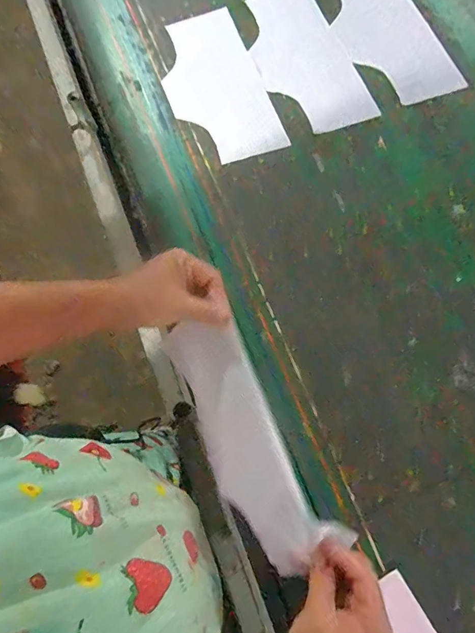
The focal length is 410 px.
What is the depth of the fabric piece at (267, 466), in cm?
45.5
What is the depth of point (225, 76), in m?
0.671
